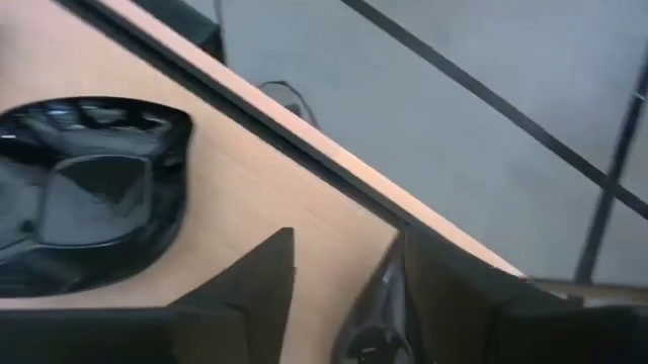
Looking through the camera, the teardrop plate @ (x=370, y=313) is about 15.8cm away.
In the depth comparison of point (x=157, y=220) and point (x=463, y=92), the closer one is point (x=157, y=220).
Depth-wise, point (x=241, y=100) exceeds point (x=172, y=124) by 5.9cm.
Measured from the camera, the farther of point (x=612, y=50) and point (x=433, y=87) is point (x=612, y=50).
